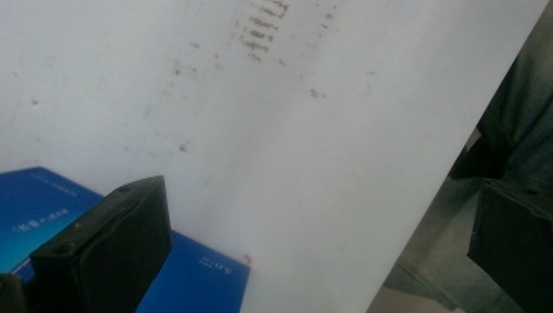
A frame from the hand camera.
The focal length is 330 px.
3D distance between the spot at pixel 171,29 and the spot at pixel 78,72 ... 103 millimeters
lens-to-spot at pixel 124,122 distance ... 340 millimeters
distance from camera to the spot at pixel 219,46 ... 328 millimeters
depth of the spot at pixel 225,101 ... 335 millimeters
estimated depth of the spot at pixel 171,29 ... 328 millimeters
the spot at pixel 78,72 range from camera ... 335 millimeters
